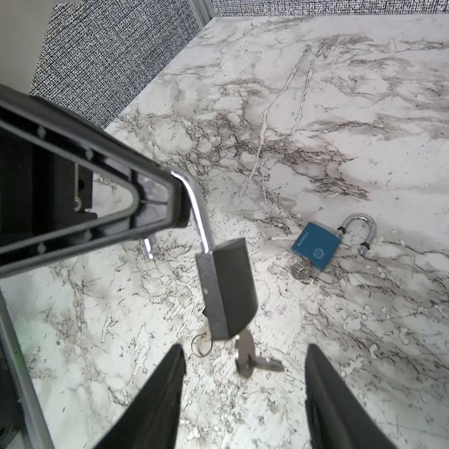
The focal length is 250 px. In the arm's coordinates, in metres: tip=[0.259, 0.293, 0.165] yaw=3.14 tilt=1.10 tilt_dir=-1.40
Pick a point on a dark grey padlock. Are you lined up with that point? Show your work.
Dark grey padlock: at (223, 260)
Spot straight below the gripper: (243, 358)
Error right in the picture ≈ 0.003 m
Error up in the picture ≈ 0.025 m
Picture right, in the arm's axes = (cos(yaw), sin(yaw)) = (cos(3.14), sin(3.14)) = (-1.000, 0.002)
Picture up, in the arm's axes = (-sin(yaw), cos(yaw)) = (-0.002, -1.000)
Move = error right * picture right + error up * picture up = 0.003 * (-1.000, 0.002) + 0.025 * (-0.002, -1.000) = (-0.003, -0.025) m
Goal = tip + move = (0.259, 0.293) + (-0.003, -0.025) = (0.256, 0.268) m
Length of the move = sqrt((-0.003)^2 + (-0.025)^2) = 0.025 m
Lined up (within 0.02 m)? 0.025 >= 0.02, so no
